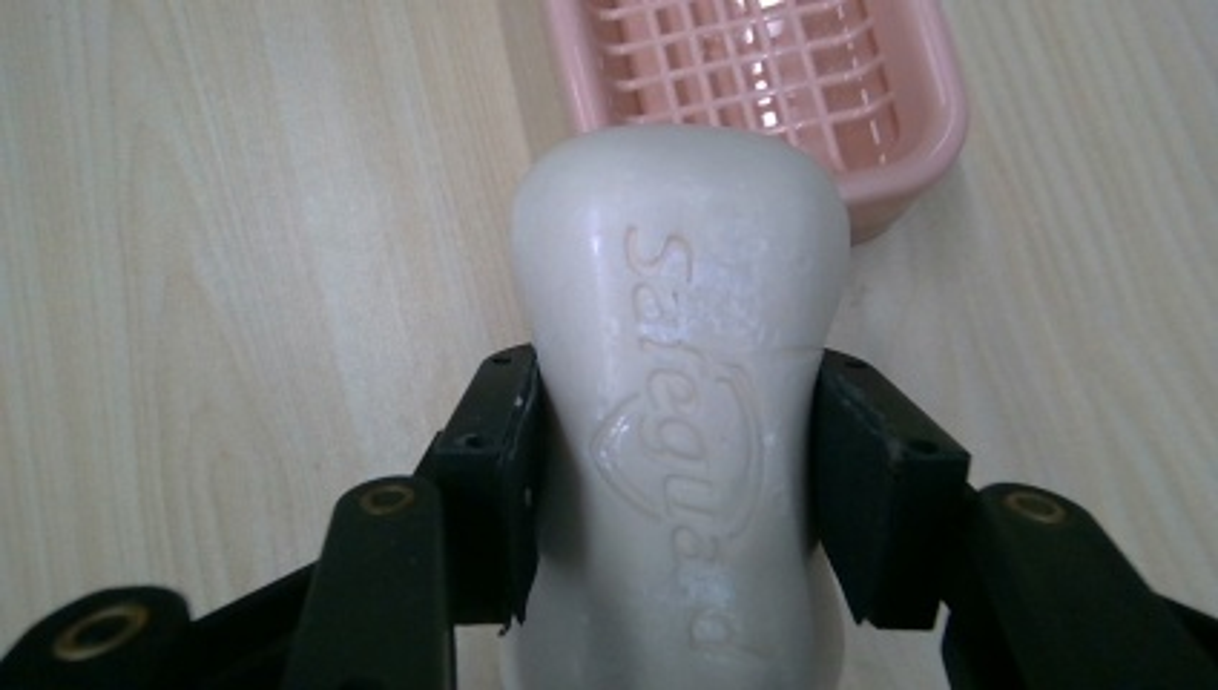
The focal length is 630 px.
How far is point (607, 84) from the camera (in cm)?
14.2
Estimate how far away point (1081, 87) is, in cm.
16.9
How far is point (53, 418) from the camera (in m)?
0.163
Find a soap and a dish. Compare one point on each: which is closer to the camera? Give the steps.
Soap: pixel (685, 357), depth ≈ 7.4 cm
Dish: pixel (777, 87), depth ≈ 16.3 cm
Comparison: 7.4 < 16.3
Answer: soap
